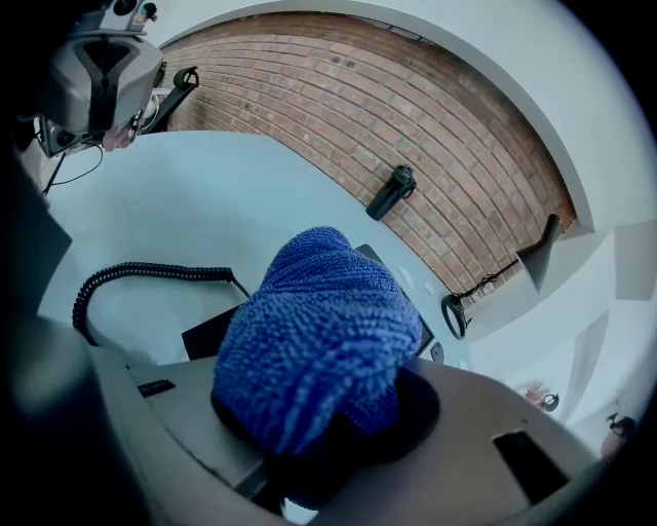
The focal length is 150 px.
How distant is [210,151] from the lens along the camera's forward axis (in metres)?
0.294

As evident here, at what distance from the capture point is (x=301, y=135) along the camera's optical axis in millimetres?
558

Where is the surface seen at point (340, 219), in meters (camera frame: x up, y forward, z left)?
(0.112, 0.401, -0.030)

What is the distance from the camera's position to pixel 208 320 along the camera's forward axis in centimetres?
12.9

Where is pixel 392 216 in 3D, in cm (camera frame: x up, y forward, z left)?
(17.5, 56.3, -24.7)

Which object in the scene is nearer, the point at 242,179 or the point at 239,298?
the point at 239,298

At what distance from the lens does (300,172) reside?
0.475 metres

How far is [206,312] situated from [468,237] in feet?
2.428

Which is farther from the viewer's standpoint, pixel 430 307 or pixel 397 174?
pixel 397 174

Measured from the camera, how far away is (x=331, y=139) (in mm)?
523

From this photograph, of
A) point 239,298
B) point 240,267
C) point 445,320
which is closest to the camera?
point 239,298

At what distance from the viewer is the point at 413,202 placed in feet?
1.667

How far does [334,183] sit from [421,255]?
1.497 feet

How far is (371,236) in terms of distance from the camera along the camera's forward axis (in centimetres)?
43.6

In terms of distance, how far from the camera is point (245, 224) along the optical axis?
8.81 inches

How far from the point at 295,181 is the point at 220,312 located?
0.394 m

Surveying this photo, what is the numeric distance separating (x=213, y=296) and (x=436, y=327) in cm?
46.8
